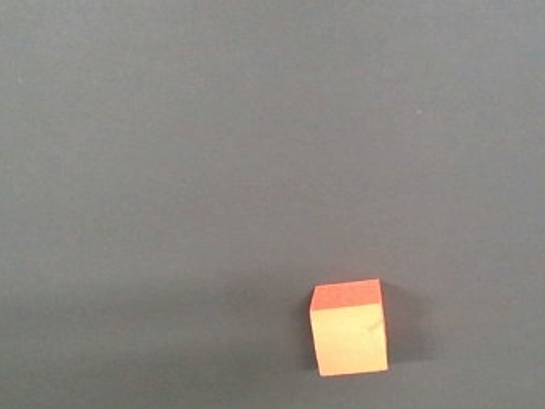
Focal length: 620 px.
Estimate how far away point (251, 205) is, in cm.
56.1
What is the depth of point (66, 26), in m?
0.528
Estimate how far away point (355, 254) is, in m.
0.567
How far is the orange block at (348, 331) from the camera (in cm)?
54.6
